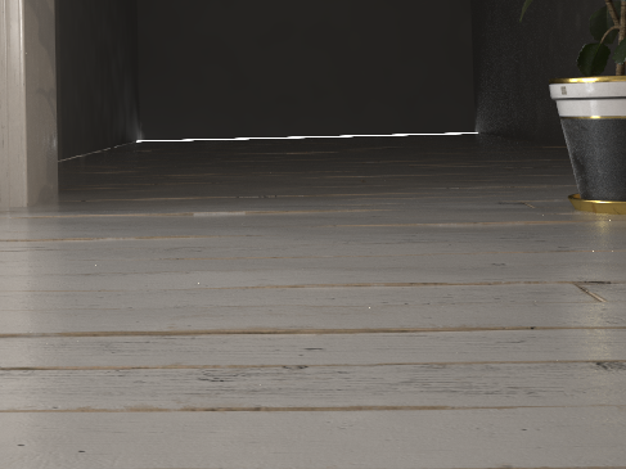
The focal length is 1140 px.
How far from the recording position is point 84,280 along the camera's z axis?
1679mm

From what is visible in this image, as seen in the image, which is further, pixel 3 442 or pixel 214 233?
pixel 214 233

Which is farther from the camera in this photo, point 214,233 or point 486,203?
point 486,203

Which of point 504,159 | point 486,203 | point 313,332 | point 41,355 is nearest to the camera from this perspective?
point 41,355

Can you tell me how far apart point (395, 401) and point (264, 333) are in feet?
1.03

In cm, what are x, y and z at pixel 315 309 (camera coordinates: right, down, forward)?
(0, 9, 142)

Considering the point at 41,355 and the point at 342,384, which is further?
the point at 41,355

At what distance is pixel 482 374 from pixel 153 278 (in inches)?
28.4

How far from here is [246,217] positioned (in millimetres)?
2600

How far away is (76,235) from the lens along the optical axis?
227 centimetres

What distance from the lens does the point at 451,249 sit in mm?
1967

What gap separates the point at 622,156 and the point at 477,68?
6382 millimetres

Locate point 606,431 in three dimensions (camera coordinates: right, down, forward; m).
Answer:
(0.22, 0.14, 0.91)

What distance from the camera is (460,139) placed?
297 inches

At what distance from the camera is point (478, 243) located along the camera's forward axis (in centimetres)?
204

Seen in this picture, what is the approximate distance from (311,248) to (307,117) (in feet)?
23.0

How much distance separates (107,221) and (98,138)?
14.5 ft

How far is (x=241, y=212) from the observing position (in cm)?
270

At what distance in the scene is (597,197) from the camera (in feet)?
8.41

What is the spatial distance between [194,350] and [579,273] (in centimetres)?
70

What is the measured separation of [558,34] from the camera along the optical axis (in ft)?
20.4

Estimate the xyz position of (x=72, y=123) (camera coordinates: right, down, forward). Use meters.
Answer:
(-1.29, -0.58, 6.01)

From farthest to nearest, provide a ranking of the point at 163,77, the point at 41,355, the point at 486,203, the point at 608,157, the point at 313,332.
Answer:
the point at 163,77
the point at 486,203
the point at 608,157
the point at 313,332
the point at 41,355
